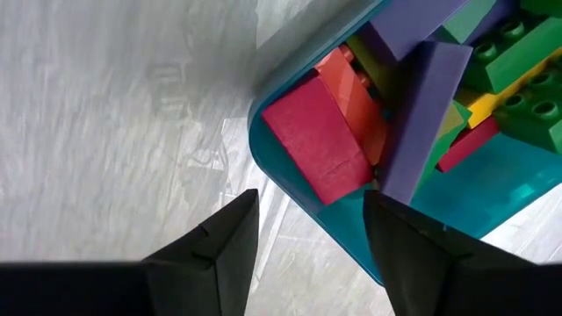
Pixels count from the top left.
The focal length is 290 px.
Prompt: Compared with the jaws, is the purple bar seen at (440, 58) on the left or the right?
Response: Right

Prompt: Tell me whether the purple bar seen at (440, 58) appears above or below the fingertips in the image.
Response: Above

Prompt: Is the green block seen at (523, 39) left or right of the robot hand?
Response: Right

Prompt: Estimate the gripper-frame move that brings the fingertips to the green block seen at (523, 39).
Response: 11.1 centimeters right, then 6.1 centimeters up, then 5.8 centimeters forward

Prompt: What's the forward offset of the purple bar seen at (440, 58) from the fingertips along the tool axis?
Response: About 1.7 centimeters

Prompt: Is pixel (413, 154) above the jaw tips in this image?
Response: Yep

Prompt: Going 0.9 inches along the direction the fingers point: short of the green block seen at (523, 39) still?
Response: Yep

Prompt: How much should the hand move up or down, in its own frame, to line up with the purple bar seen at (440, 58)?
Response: 5.4 centimeters up

